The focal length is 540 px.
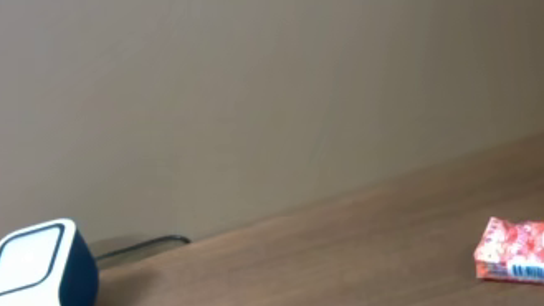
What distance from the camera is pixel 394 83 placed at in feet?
2.009

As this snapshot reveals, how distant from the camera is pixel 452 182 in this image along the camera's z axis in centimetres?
58.5

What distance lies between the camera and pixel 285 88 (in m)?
0.611

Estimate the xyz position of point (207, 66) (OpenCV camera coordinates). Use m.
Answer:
(-0.066, -0.092, 0.603)

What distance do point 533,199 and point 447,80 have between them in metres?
0.183

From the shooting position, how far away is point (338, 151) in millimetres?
635

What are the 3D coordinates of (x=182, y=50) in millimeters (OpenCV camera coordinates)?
(-91, -107, 597)

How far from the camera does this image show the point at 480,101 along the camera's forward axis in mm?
621

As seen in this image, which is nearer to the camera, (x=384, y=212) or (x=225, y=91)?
(x=384, y=212)

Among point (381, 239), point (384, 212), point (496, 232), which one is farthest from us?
point (384, 212)

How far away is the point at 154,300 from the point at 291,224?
168mm

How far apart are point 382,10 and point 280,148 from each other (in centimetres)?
19.1

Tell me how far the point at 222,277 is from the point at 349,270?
14.2 cm

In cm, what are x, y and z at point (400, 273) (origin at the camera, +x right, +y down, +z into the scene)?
(11.3, 10.6, 45.4)

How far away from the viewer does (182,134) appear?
2.050 feet

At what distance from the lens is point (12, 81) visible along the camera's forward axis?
604 mm

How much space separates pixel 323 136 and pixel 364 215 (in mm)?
109

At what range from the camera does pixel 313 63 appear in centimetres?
60.3

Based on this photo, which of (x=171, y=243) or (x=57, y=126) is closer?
(x=57, y=126)

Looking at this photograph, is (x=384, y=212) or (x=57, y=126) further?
(x=57, y=126)

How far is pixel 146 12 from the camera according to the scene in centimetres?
58.5

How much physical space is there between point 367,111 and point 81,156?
0.324 meters

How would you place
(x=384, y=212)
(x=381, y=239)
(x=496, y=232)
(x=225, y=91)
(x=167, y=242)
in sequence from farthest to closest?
1. (x=167, y=242)
2. (x=225, y=91)
3. (x=384, y=212)
4. (x=381, y=239)
5. (x=496, y=232)
